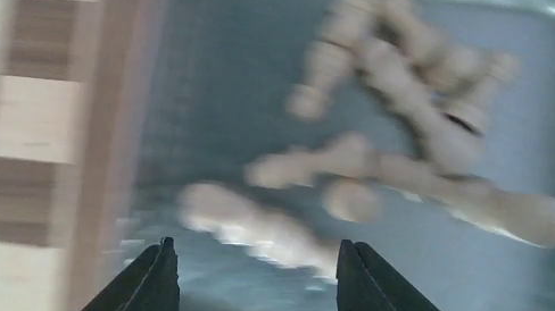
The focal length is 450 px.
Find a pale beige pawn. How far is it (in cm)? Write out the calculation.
Position in the image: (452, 146)
Endpoints: (361, 50), (472, 167)
Apparent size = √((472 - 361)² + (167 - 50)²) = 161 px
Real size ≈ 5.7 cm
Distance from the camera = focal length × real size / apparent size = 450 × 5.7 / 161 = 15.9 cm
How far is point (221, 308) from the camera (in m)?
0.168
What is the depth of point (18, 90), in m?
0.159
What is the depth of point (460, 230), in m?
0.168
